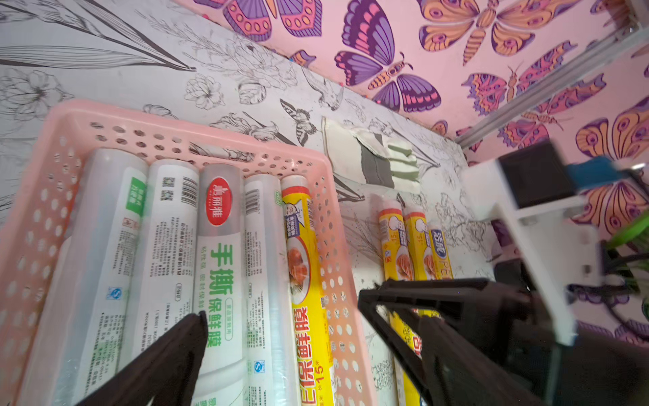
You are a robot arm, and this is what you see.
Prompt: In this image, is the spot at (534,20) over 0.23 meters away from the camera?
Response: Yes.

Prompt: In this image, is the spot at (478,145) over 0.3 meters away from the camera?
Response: Yes.

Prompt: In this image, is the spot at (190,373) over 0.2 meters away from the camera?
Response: No.

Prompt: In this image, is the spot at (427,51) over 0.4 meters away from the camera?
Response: Yes.

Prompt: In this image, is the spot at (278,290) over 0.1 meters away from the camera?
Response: Yes.

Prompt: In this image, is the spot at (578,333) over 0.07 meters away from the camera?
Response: Yes.

